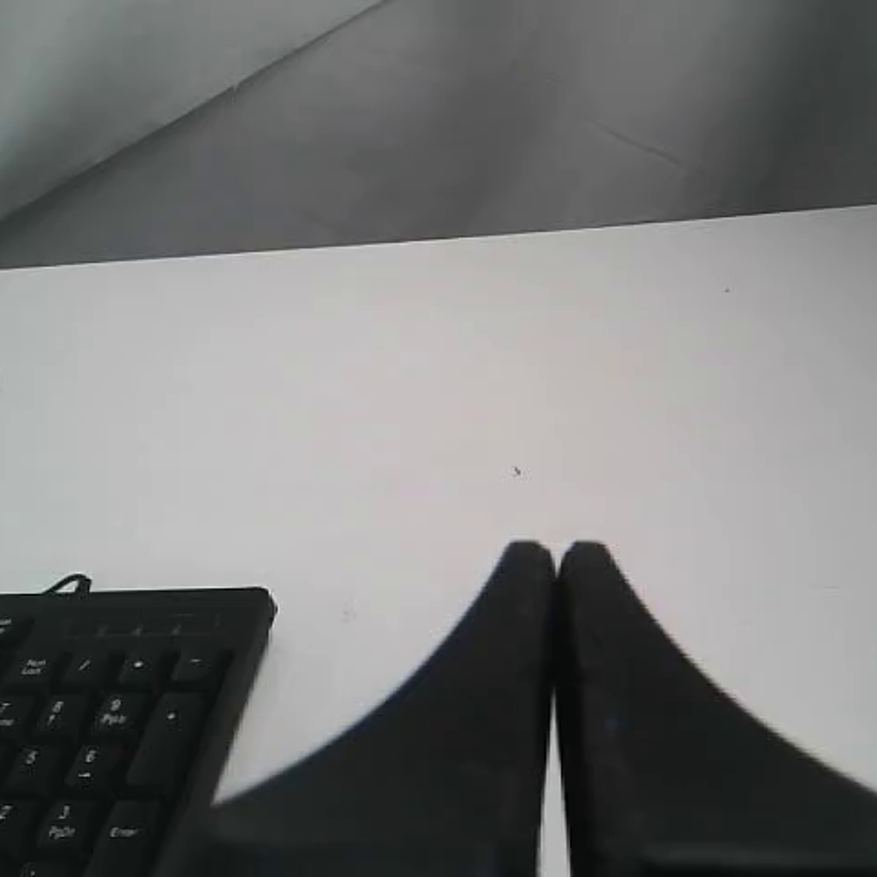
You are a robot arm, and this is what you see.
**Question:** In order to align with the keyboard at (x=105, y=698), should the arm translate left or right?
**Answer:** Left.

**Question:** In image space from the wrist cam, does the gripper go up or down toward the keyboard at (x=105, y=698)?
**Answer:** Down.

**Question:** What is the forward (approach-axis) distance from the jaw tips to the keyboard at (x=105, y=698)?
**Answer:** About 140 millimetres.

